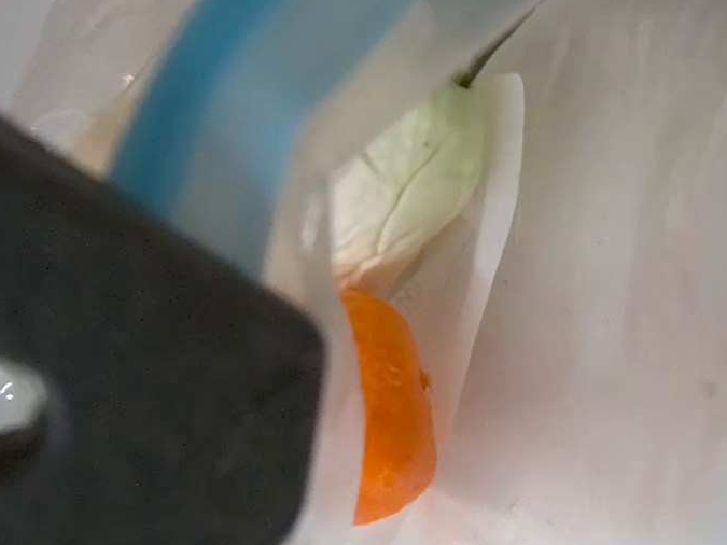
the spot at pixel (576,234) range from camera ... 22 centimetres
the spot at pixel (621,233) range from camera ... 21 centimetres
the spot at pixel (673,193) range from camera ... 20 centimetres
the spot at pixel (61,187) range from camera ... 5 centimetres
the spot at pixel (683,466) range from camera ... 19 centimetres
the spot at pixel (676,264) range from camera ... 20 centimetres
